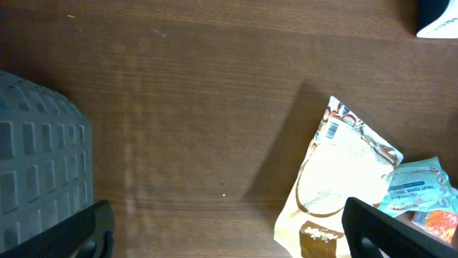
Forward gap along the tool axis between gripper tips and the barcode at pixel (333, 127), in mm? 219 mm
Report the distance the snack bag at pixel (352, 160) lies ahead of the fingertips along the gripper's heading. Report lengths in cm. 20 cm
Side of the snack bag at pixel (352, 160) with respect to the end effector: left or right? right
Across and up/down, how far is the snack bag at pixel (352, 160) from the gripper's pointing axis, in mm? 169 mm right and 106 mm down
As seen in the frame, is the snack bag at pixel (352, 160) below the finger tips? no
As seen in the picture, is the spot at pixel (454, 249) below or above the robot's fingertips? below
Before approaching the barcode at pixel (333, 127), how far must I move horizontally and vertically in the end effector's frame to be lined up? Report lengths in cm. 14 cm right and 7 cm down
